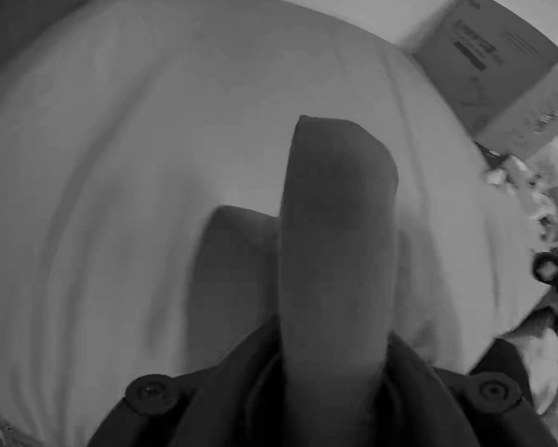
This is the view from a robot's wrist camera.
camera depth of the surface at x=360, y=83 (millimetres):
427
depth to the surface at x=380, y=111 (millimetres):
402
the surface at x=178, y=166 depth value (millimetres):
227
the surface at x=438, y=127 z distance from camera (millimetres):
481
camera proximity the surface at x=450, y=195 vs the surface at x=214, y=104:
surface at x=214, y=104
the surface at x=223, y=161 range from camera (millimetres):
246
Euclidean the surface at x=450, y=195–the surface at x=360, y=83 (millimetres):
313
